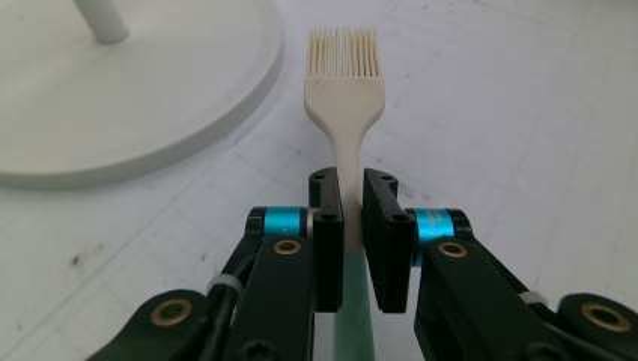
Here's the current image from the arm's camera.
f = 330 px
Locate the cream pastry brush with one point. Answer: (343, 83)
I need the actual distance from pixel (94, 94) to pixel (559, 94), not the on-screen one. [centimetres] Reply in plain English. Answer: Estimated: 27.3 cm.
